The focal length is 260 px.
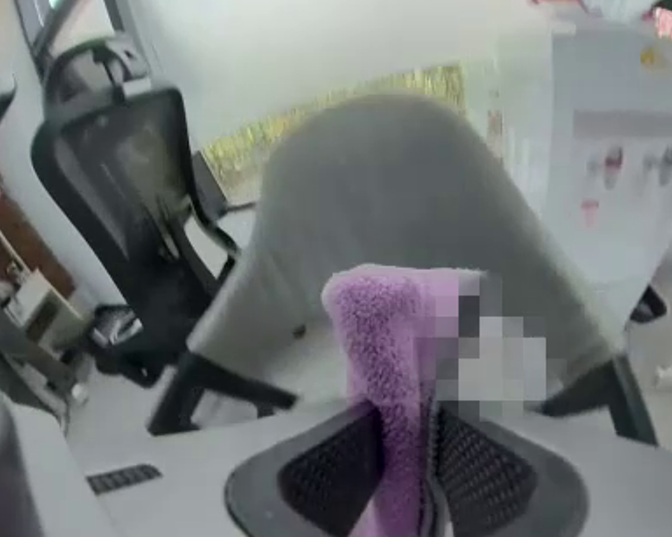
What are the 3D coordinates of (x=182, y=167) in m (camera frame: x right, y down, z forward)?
(-0.485, -0.305, 0.783)

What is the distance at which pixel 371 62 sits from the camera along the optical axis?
78.4 centimetres

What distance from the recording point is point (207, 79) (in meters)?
0.991

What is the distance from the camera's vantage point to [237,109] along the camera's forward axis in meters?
1.053

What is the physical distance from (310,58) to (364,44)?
0.205 m

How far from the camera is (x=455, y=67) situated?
2.309 feet

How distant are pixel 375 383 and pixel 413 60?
1013mm

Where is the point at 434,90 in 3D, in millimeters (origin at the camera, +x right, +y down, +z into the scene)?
(317, -644, 787)

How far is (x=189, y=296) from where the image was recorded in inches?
28.76

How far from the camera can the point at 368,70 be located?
0.809 metres

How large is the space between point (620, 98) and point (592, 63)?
61 millimetres

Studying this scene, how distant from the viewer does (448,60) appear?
2.280 ft

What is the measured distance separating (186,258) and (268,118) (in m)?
0.696

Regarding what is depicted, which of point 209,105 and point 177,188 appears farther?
point 209,105

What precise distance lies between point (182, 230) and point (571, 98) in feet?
2.697

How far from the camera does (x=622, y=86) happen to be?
14.9 cm

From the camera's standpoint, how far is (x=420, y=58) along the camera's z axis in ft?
2.368

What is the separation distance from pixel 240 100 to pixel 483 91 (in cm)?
95.8

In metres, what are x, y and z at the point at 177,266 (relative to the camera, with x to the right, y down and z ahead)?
(-0.432, -0.005, 0.707)
